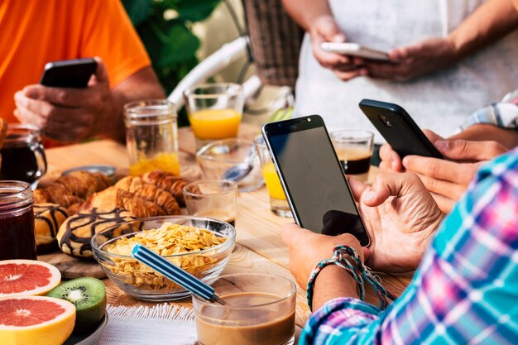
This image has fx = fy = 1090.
> Which has more distance from the camera: the glass bowl of cornflakes at pixel (170, 244) or the croissant at pixel (122, 203)? Answer in a sentence.
In this photo, of the croissant at pixel (122, 203) and the glass bowl of cornflakes at pixel (170, 244), the more distant one is the croissant.
> Which has more distance from the camera: the glass of orange juice at pixel (271, 180) or the beaded bracelet at pixel (353, 271)? Answer in a sentence.
In this photo, of the beaded bracelet at pixel (353, 271) and the glass of orange juice at pixel (271, 180), the more distant one is the glass of orange juice.
> Which has more distance from the camera: the black smartphone at pixel (314, 176) or the spot at (146, 126)? Answer in a sentence.
In this photo, of the spot at (146, 126) and the black smartphone at pixel (314, 176), the more distant one is the spot at (146, 126).
> Which has more distance from the camera: the spot at (53, 53) or the spot at (47, 246)? Answer in a sentence.
In this photo, of the spot at (47, 246) and the spot at (53, 53), the more distant one is the spot at (53, 53).
> Depth of the spot at (341, 277) from the viewer, in cm? Round it. Answer in a sentence.
Along the camera's viewing axis, the spot at (341, 277) is 93 cm out.
> What is the Euclidean distance between the black smartphone at pixel (314, 176) and the glass bowl of cornflakes at pixel (170, 244), in cm? Round it. Answer in a sentence.
The distance of the black smartphone at pixel (314, 176) from the glass bowl of cornflakes at pixel (170, 244) is about 18 cm.
> Give an estimate of the distance between the beaded bracelet at pixel (353, 271) and the glass of orange juice at pixel (271, 180). Use cm. Round it. Answer in a sentence.
A straight line from the beaded bracelet at pixel (353, 271) to the glass of orange juice at pixel (271, 180) would be 37 cm long.
> I'd like to know the distance between the croissant at pixel (122, 203) and the spot at (47, 246). Use cm. Round it. Answer in a sentence.
The croissant at pixel (122, 203) and the spot at (47, 246) sit about 10 cm from each other.
